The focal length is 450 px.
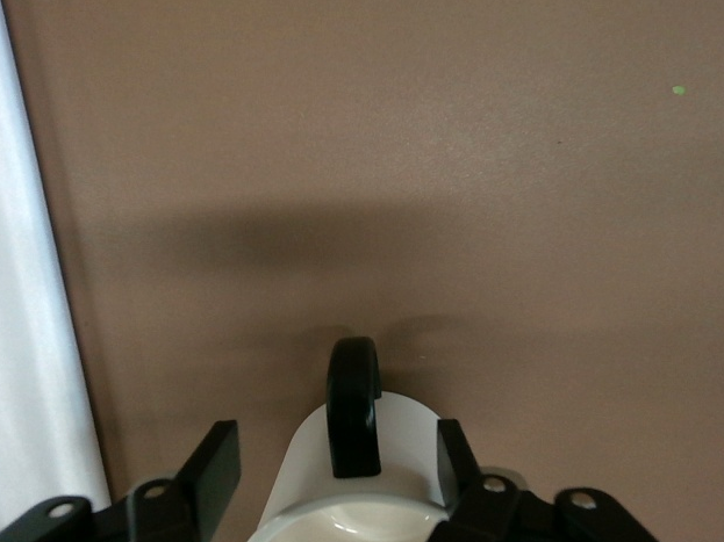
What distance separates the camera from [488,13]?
0.19 metres

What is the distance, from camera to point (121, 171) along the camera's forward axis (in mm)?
208

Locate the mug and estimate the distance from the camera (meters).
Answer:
(387, 457), 0.158 meters

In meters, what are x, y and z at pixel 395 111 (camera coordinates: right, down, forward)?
(0.015, -0.070, 0.197)

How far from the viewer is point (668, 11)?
0.18 meters

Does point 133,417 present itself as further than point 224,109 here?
Yes

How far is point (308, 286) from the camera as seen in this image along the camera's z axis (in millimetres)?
212

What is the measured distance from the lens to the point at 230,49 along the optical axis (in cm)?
19.6

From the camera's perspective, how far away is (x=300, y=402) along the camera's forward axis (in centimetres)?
22.3

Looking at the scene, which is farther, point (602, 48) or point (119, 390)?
point (119, 390)

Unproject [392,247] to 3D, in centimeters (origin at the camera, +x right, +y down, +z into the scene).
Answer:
(1.4, -1.1, 20.7)

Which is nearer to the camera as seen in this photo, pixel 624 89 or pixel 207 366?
pixel 624 89

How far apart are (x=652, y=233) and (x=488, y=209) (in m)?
0.07

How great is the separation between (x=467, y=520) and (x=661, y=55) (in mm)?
200

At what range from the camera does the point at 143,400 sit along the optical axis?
0.746ft

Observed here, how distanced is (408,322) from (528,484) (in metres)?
0.10

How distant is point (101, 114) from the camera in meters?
0.20

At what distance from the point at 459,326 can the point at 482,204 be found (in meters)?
0.06
